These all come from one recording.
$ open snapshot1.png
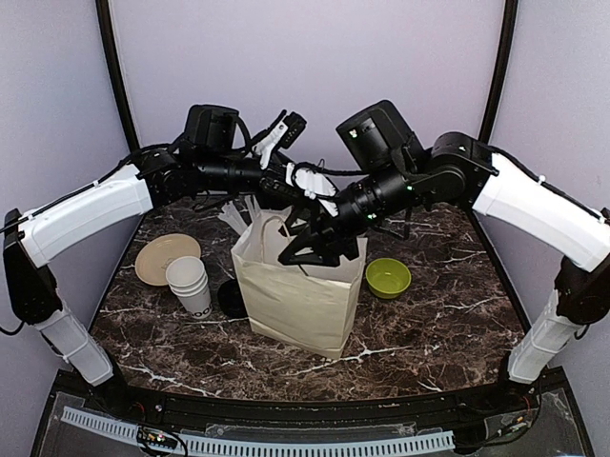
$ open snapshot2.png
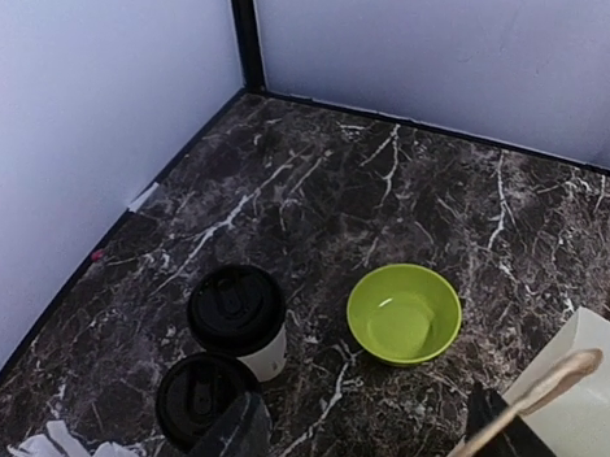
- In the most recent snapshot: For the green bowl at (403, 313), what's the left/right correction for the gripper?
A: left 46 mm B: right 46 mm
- B
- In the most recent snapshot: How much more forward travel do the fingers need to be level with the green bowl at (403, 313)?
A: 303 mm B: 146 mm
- A
